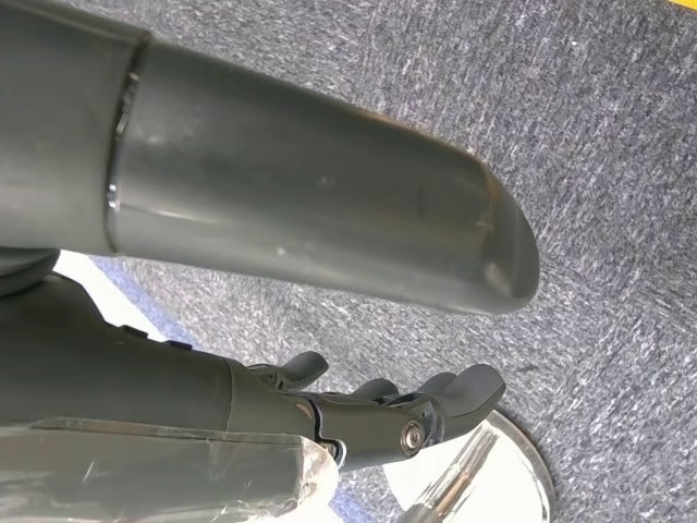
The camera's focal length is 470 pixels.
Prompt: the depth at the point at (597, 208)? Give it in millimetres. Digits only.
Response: 531

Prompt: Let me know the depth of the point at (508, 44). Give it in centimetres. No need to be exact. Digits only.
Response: 54

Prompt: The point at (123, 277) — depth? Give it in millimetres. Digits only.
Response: 1341

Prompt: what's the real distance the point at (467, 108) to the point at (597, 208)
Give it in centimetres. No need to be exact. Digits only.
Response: 20

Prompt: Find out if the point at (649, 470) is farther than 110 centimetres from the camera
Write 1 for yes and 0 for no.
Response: 0

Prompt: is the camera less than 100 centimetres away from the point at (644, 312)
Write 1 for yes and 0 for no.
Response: 1

